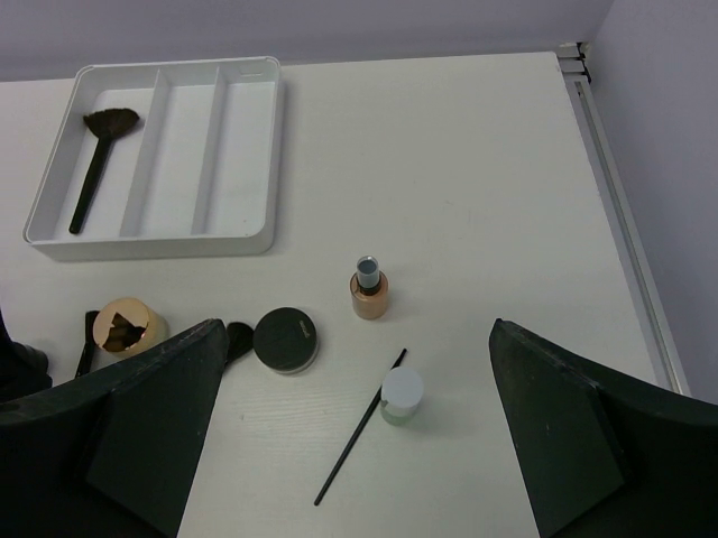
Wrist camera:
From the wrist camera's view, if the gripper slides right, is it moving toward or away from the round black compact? away from
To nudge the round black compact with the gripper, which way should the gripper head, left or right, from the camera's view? left
